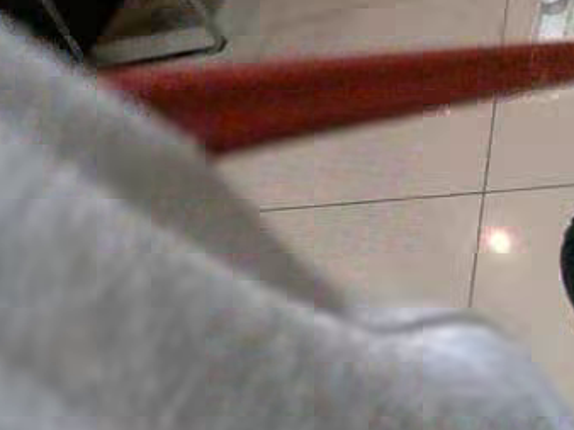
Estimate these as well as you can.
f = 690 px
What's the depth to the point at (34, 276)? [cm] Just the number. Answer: 5.4
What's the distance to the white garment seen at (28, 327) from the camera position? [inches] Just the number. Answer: 2.1
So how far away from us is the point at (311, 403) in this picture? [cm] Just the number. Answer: 6.7
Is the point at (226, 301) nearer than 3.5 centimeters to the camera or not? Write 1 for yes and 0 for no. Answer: 0
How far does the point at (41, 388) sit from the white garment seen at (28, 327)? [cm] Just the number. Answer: 0.5
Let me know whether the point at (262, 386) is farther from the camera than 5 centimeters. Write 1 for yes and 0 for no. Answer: 1
